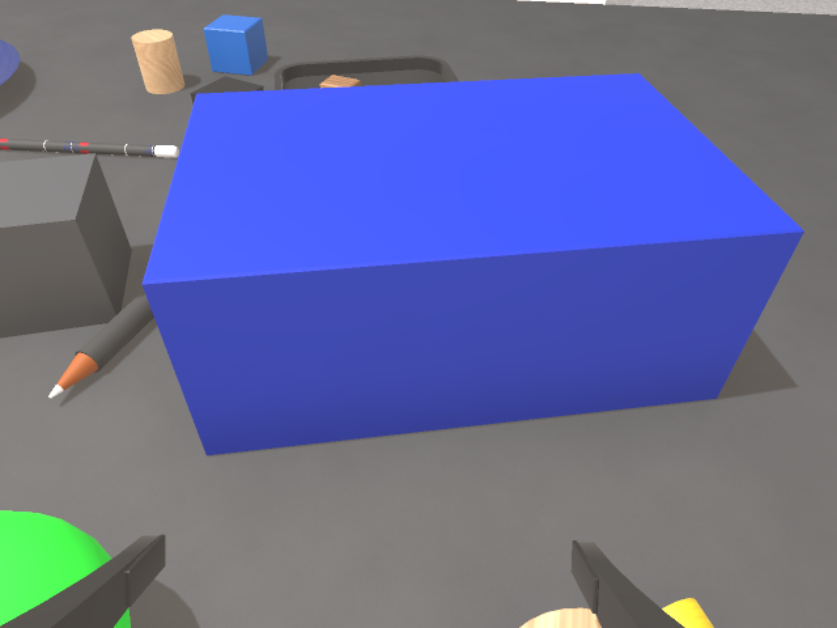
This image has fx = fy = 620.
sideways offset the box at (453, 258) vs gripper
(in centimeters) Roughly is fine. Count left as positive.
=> -2
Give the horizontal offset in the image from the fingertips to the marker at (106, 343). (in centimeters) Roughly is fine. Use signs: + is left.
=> 12
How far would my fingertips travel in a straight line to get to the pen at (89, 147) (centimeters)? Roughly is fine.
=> 37
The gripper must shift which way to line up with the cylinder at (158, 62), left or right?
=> left
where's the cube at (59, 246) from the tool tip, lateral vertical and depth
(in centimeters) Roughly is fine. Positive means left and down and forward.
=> [14, -7, 12]
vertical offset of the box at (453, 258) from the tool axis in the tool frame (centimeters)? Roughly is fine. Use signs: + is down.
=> -7
